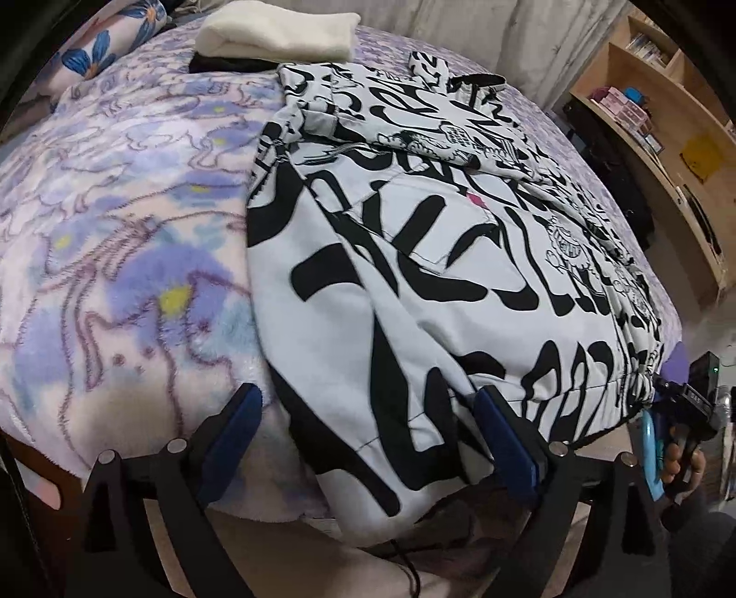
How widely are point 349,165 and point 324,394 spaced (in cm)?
15.9

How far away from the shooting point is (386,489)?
0.095 m

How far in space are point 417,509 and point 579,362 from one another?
0.469ft

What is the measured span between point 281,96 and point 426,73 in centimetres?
35.4

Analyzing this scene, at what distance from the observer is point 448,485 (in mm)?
100

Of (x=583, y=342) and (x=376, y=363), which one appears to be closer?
(x=376, y=363)

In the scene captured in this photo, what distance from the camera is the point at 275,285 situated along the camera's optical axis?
0.108 meters

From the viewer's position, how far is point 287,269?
0.110 m

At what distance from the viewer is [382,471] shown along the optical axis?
96mm

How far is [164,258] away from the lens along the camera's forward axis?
9.9 centimetres

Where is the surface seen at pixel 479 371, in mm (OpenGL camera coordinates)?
(54, -28, -126)

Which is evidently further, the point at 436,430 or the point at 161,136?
the point at 161,136

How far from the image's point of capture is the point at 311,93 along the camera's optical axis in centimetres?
22.6

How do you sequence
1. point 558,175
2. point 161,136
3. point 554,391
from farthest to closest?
point 558,175 → point 161,136 → point 554,391

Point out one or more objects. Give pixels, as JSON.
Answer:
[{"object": "purple floral fleece blanket", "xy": [115, 239]}, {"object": "folded cream cloth", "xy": [275, 30]}]

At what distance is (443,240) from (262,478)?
0.146m

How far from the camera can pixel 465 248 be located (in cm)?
15.4

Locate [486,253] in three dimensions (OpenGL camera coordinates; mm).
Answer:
(72, 35, -157)
